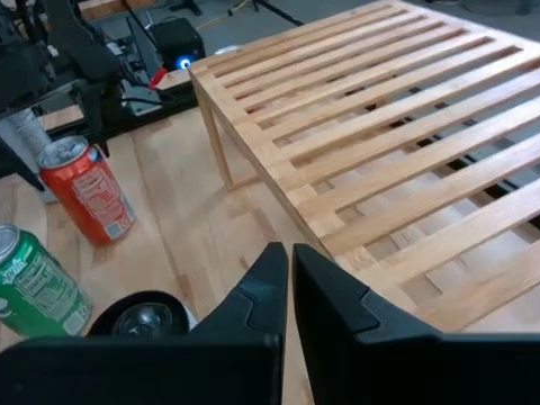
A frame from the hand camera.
Question: tool tip to the green can near [14, 279], in tool frame
(Unit: m) Digits only. Positive means right and down and forward.
Answer: -0.21, 0.11, 0.15

Question: Does the red can near [77, 176] lie closer than 0.57 m to the tips of the claw? True or false?
Answer: true

